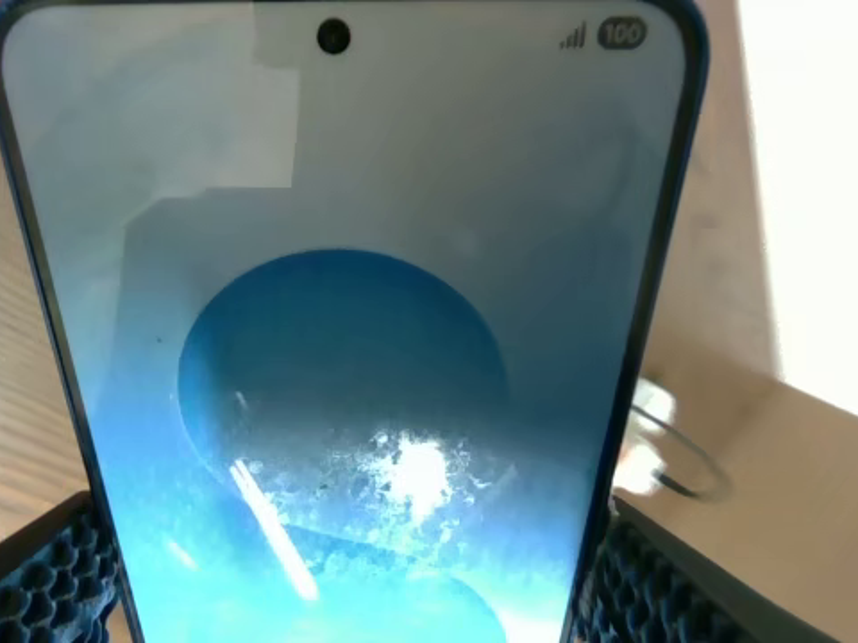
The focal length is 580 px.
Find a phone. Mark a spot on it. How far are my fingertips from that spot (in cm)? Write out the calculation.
Where the fingertips would meet: at (347, 528), depth ≈ 9.5 cm
Phone: at (345, 188), depth ≈ 6.5 cm
Forward = object depth - fingertip depth = 6.5 - 9.5 = -3.0 cm
Right of the fingertips ≈ 0.0 cm
Down from the fingertips ≈ -4.9 cm
Total distance = √(forward² + right² + down²) = √((-3.0)² + 0.0² + (-4.9)²) = 5.7 cm
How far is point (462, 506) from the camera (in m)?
0.083
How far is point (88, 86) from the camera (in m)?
0.062
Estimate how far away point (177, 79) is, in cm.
6.1
